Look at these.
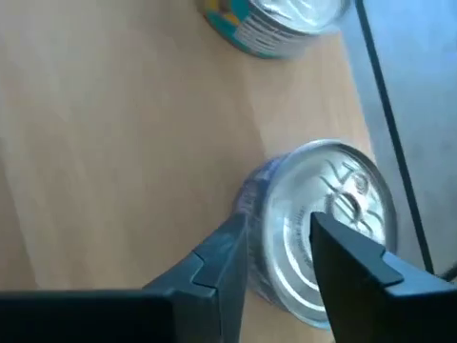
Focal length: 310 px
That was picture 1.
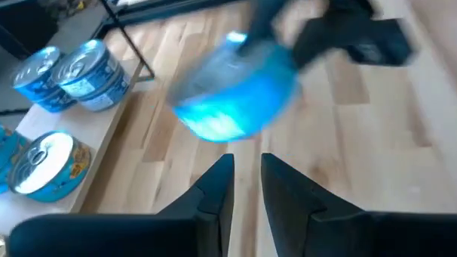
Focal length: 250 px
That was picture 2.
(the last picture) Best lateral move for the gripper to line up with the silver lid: left.
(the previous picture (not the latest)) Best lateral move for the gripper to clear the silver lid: left.
